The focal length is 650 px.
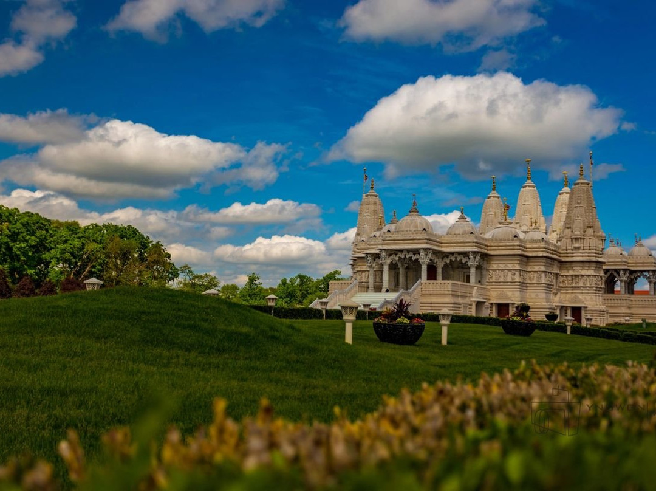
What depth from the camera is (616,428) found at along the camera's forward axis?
3.63 m

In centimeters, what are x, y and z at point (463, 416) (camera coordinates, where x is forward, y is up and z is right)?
(384, -101, 80)

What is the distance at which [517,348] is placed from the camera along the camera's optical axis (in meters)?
25.5

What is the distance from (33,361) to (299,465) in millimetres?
11868

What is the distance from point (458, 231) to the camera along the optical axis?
56.7 m

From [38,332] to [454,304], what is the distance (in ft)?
126

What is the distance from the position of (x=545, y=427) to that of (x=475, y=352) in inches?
759

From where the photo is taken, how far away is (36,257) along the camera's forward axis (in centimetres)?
5438

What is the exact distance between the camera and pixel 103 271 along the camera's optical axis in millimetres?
58094

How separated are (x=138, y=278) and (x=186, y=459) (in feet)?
184

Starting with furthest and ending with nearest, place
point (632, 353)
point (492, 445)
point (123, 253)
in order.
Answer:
point (123, 253) → point (632, 353) → point (492, 445)

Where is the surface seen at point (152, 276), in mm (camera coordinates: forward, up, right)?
(58594, -2824, -15822)

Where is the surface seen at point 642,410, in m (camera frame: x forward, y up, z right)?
(4.64, -1.18, 2.25)

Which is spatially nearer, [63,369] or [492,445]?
[492,445]

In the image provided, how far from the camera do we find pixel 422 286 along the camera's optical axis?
168 ft

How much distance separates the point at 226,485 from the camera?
2.17 metres

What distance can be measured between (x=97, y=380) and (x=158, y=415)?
34.4 feet

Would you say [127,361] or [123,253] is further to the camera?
[123,253]

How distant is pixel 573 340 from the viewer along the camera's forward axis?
31.7m

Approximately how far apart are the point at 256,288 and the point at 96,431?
7011 centimetres

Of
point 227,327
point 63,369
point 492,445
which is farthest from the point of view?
point 227,327

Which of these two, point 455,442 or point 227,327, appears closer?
point 455,442

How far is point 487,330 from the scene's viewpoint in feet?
110
